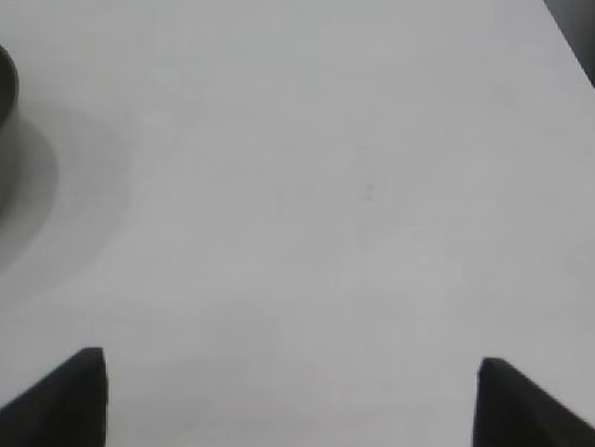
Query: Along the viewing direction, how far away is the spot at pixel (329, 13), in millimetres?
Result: ~646 millimetres.
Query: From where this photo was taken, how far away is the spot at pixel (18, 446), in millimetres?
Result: ~85 millimetres.
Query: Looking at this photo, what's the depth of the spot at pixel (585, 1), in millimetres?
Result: ~729 millimetres.
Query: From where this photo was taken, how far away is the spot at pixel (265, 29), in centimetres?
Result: ~62.8 centimetres.
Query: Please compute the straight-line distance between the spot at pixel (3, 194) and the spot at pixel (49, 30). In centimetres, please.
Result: ~25.9 centimetres.
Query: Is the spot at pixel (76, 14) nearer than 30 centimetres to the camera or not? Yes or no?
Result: No.
